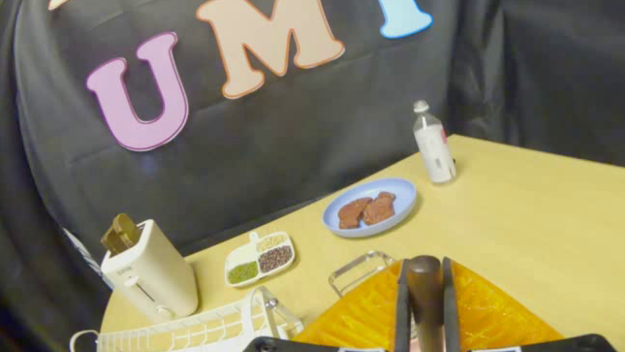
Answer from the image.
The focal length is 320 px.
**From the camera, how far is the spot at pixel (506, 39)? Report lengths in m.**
Around 0.895 m.

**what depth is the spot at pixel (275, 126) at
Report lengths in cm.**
Around 88.8 cm.

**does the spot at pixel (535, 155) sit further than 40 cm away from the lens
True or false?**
True.

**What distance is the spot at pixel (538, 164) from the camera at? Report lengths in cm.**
Around 55.2 cm.

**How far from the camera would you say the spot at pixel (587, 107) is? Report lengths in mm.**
Around 708 mm.

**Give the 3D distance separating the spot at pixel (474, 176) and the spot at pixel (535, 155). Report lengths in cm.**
Around 16.3 cm.

